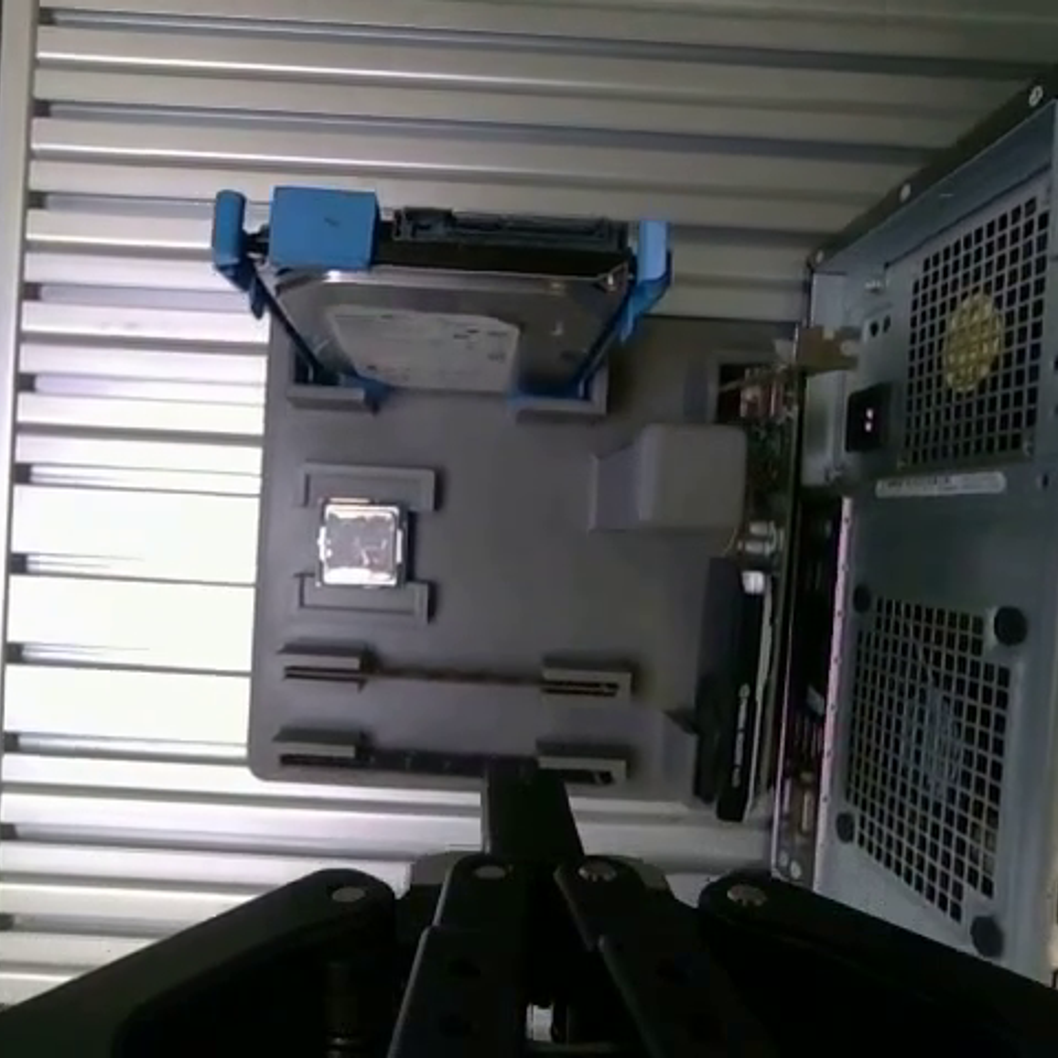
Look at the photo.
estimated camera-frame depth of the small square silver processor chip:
35.7 cm
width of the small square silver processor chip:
3.4 cm
